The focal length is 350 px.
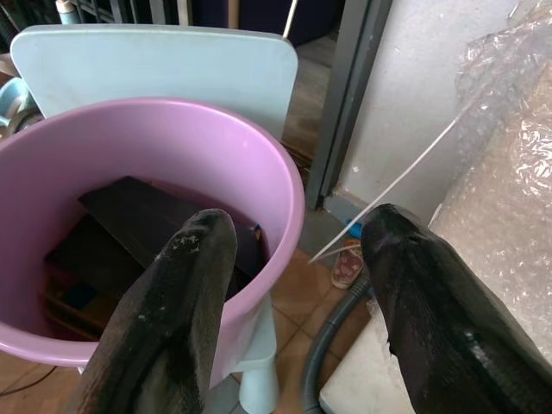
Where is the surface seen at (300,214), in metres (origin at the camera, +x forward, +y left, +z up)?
(0.349, -0.020, -0.009)

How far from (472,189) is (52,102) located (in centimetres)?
52.4

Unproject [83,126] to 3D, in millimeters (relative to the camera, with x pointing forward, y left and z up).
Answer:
(427, 240, 96)

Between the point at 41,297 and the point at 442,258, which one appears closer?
the point at 442,258

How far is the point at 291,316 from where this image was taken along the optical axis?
0.893m

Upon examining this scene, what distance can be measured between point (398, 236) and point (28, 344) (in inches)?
10.93

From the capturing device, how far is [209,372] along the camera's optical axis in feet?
0.255

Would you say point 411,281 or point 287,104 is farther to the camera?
point 287,104

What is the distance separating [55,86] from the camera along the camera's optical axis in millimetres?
471

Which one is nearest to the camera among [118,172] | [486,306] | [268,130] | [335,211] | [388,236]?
[486,306]

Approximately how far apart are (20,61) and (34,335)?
0.371 metres

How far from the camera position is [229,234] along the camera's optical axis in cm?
9.9

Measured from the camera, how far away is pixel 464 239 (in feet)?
0.844

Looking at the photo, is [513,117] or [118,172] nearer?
[513,117]

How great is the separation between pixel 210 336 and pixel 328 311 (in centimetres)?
87.5

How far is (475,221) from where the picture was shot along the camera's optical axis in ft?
0.808

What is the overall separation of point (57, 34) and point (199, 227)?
49.2 centimetres

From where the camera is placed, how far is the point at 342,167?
102.4 cm

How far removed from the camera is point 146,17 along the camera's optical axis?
118.5 centimetres

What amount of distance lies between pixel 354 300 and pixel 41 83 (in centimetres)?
79.5

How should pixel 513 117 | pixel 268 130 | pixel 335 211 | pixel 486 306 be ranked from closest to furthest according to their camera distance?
1. pixel 486 306
2. pixel 513 117
3. pixel 268 130
4. pixel 335 211

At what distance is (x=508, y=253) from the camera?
22.6 centimetres

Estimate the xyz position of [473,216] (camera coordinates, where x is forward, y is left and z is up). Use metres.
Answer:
(0.248, -0.136, -0.008)
